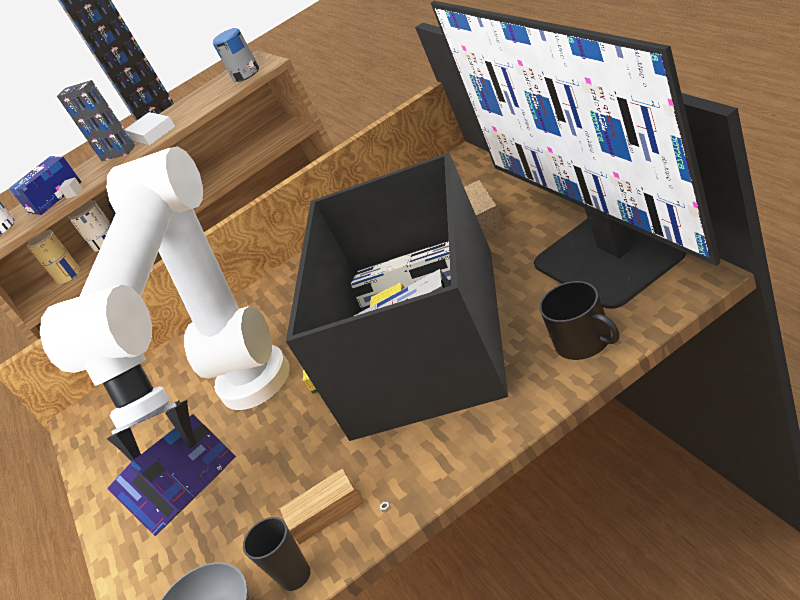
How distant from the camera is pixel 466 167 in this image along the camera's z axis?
1.888 m

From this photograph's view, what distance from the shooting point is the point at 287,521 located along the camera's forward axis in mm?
1254

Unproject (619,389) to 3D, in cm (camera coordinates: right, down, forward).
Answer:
(31.6, 12.9, 127.4)

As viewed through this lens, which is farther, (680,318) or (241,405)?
(241,405)

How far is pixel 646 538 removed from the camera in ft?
6.000

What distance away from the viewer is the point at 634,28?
360.5 cm

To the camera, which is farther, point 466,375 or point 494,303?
point 494,303

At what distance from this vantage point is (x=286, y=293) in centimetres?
178.7

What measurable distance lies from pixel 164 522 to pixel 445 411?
433 mm

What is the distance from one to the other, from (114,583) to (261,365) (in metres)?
0.422

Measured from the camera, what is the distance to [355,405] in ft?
4.379

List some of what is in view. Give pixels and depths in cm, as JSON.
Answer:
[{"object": "cup", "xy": [281, 560], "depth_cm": 115.6}, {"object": "mug", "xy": [581, 329], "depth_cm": 128.3}]

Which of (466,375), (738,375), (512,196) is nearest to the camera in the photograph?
(466,375)

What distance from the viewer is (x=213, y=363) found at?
1.501 meters

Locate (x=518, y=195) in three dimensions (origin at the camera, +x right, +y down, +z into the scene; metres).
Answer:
(0.231, -0.204, 1.725)

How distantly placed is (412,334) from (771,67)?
2.291 metres

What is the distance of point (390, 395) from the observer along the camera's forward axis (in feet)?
4.333

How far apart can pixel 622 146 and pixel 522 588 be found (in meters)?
1.038
